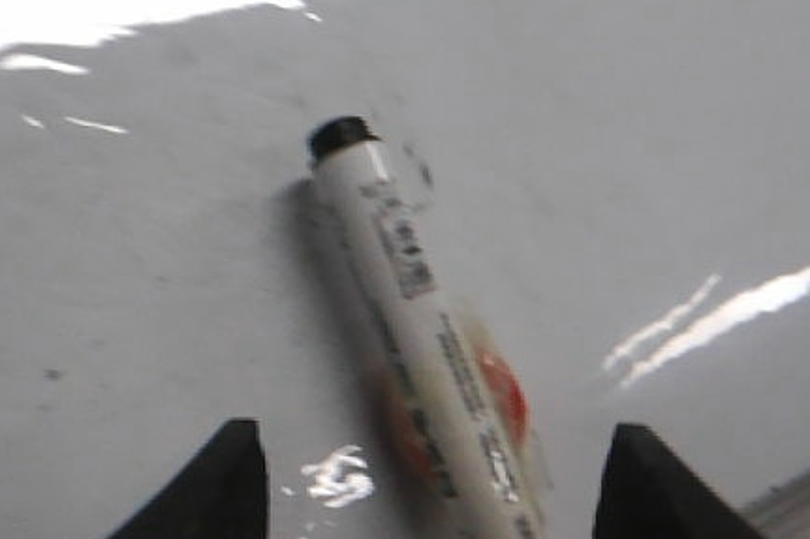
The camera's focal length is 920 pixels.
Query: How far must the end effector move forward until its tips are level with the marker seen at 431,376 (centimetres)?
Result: about 6.0 centimetres
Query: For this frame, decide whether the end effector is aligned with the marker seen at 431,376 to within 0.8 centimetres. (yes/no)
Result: no
